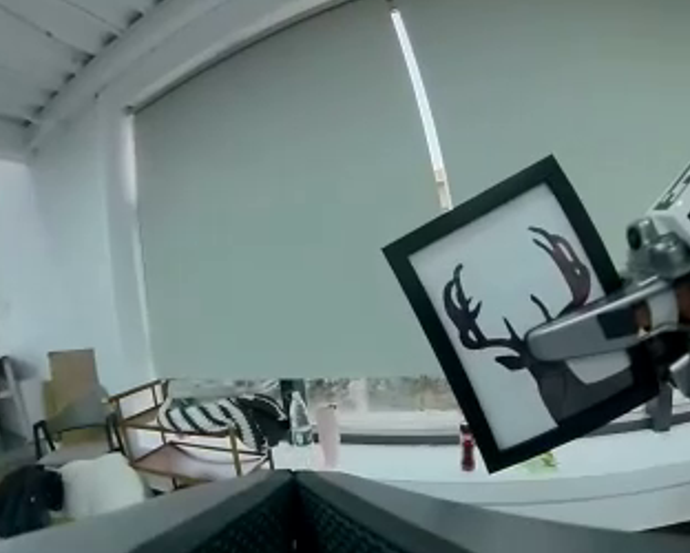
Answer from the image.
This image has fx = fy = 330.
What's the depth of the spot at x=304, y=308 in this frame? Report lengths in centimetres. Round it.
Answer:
150 centimetres.
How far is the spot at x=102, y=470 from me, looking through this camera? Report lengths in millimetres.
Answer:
1164 millimetres.
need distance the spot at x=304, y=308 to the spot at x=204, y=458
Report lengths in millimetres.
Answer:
867 millimetres.
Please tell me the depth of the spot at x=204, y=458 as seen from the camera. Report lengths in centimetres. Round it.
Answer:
133 centimetres.
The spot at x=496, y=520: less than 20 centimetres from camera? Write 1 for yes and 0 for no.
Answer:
1
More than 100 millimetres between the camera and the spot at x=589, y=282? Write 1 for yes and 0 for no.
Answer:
1
